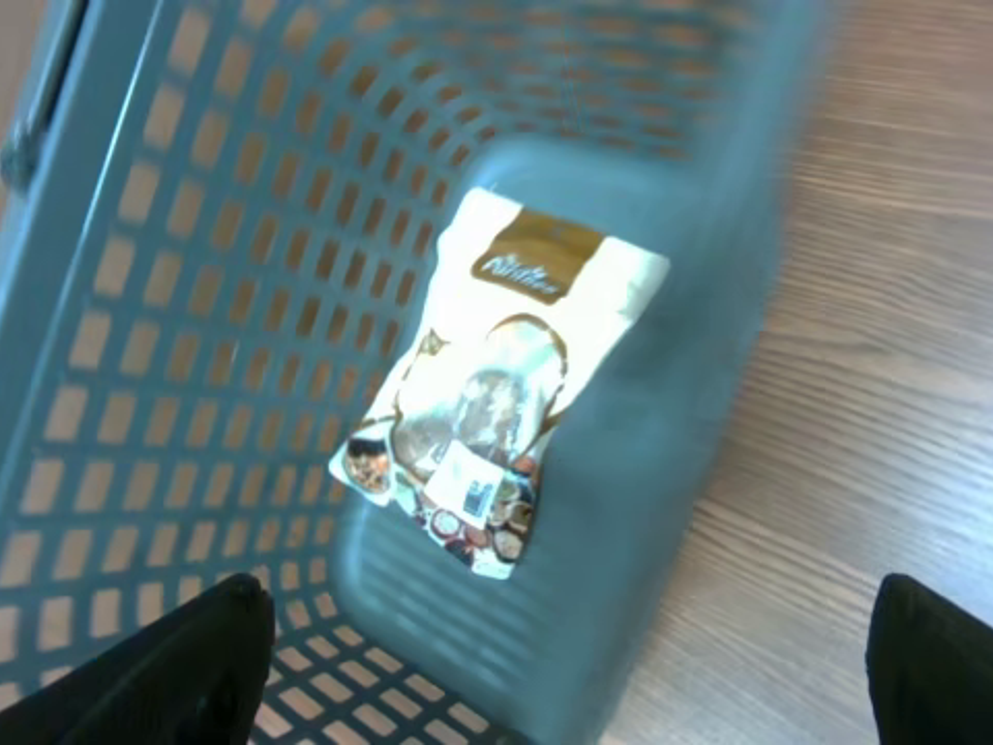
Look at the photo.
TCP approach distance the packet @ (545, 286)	0.338 m
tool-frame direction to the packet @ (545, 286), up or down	Down
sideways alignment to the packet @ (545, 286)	Left: 0.012 m
